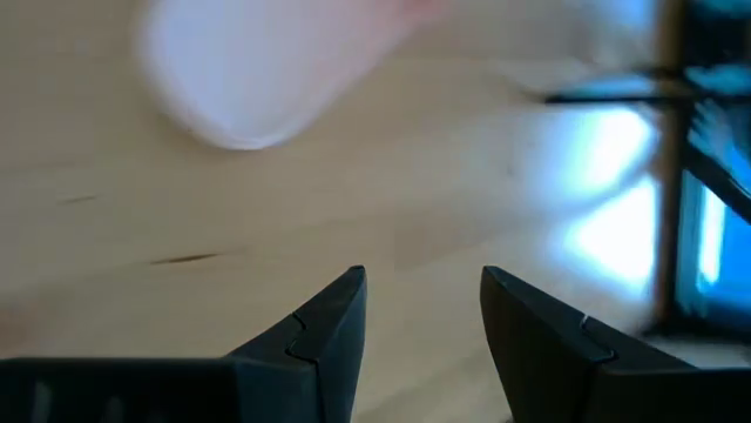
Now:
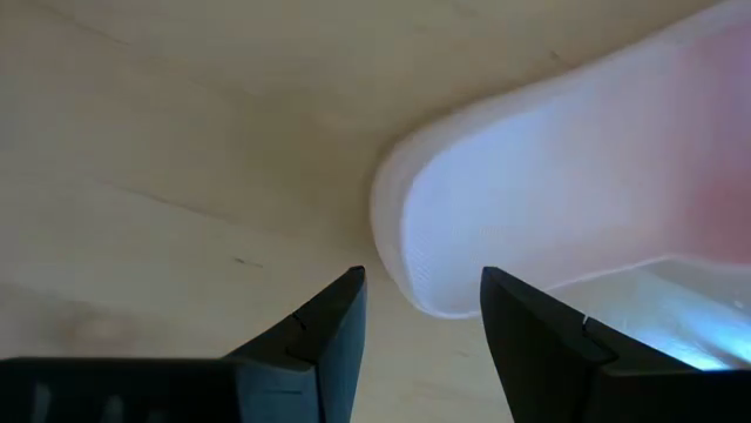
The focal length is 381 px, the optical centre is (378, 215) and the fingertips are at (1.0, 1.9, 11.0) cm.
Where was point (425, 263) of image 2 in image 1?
[216, 105]
